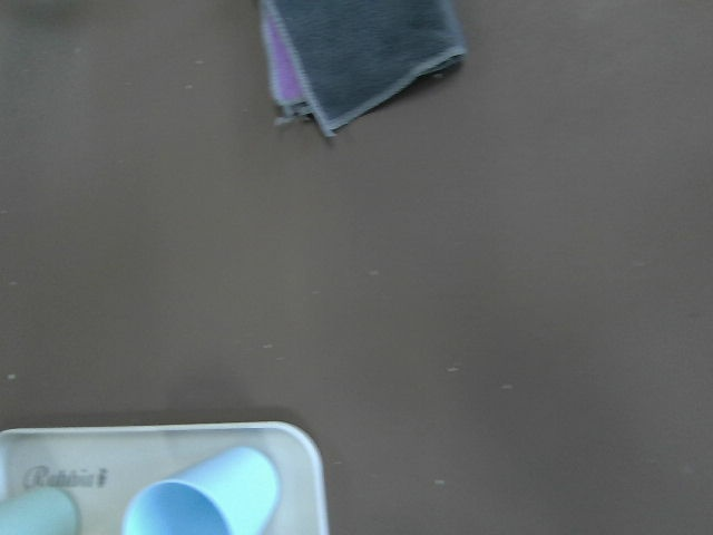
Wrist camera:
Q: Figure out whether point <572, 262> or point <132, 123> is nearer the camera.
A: Point <572, 262>.
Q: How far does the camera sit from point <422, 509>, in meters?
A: 0.350 m.
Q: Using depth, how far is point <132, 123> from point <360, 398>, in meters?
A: 0.274 m.
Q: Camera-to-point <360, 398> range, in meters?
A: 0.360 m.
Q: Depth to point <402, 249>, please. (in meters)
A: 0.349 m.
